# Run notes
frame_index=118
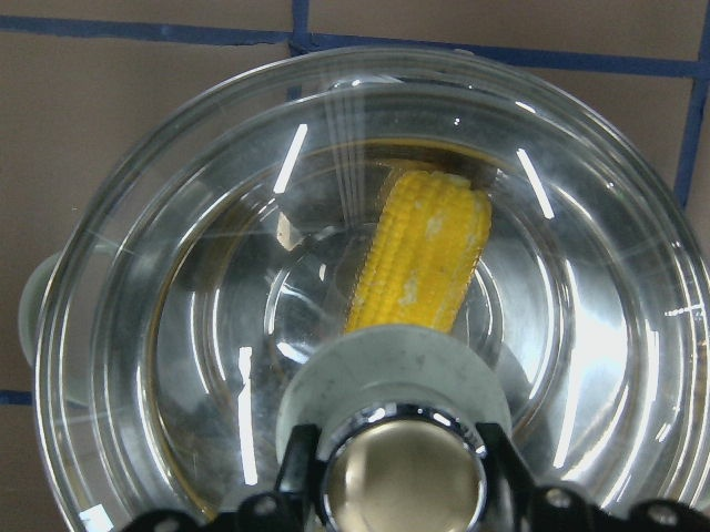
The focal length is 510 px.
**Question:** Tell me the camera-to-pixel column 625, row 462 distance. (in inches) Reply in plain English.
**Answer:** Approximately 8.3 in.

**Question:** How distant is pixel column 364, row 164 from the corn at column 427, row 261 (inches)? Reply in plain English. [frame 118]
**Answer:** Close to 2.0 in.

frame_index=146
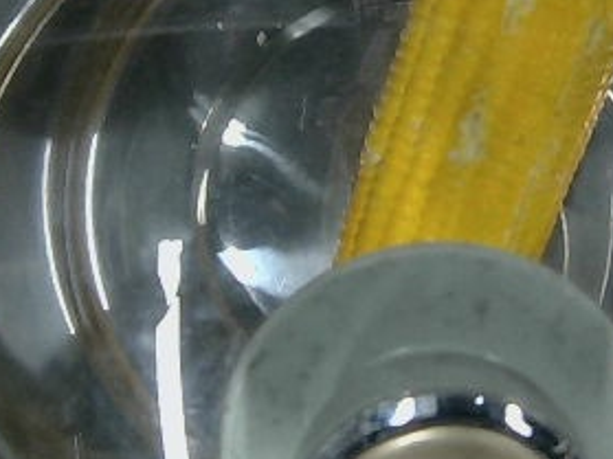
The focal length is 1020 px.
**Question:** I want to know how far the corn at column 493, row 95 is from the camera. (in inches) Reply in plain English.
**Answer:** About 8.7 in.

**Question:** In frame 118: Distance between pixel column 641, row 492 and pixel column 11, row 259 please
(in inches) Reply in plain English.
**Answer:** 14.6 in or so.

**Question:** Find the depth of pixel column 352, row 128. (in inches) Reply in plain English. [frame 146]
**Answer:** It's about 11.3 in away.

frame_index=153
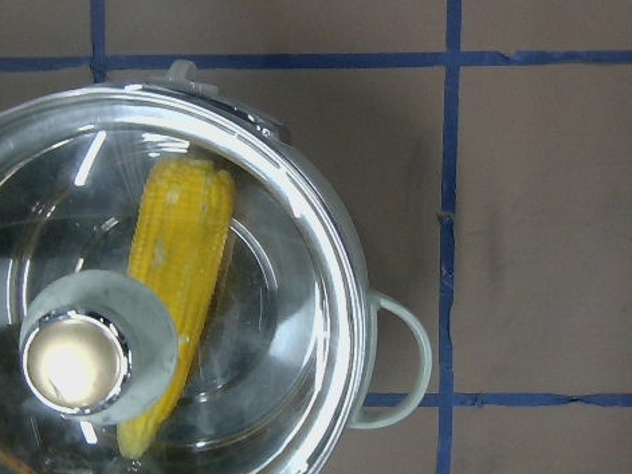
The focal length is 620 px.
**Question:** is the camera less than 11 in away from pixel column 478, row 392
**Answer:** nope

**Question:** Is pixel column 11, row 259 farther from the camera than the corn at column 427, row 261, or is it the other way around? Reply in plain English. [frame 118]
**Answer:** Pixel column 11, row 259 is further away.

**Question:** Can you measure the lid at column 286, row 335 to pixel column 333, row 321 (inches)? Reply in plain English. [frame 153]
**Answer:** Roughly 3.7 in.

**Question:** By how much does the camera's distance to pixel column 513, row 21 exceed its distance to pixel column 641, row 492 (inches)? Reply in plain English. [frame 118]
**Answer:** 3.6 in farther.

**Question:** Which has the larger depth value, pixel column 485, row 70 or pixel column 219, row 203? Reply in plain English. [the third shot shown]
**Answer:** The farther one is pixel column 485, row 70.

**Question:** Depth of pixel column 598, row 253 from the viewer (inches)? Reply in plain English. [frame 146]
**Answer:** Close to 11.5 in.

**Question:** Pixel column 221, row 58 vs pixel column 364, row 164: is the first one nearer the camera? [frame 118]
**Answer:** nope

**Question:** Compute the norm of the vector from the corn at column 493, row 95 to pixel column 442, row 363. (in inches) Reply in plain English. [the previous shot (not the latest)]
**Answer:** approx 3.5 in

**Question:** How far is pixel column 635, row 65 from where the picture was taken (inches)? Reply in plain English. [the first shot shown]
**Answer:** Looks like 11.9 in.

